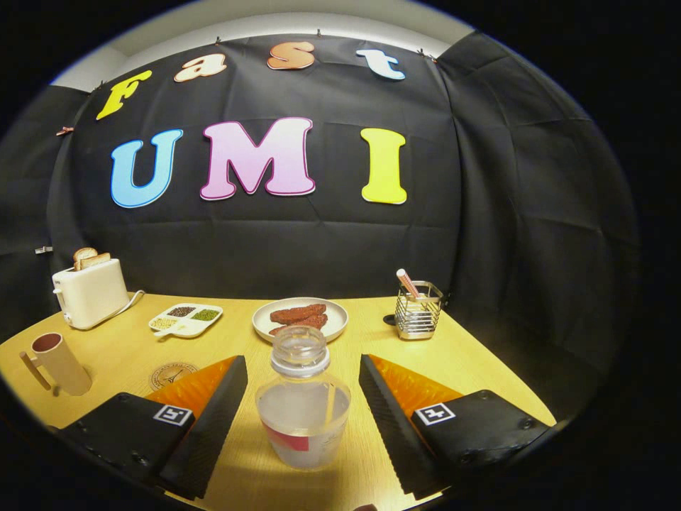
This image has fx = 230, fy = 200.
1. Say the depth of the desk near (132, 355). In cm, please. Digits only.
24.4
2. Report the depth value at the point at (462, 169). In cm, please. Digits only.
73.4
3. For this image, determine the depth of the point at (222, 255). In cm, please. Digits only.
62.3
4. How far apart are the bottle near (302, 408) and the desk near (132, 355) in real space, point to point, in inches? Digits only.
14.7
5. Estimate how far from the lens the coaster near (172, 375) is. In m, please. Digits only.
0.233
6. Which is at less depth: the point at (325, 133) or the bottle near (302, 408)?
bottle near (302, 408)
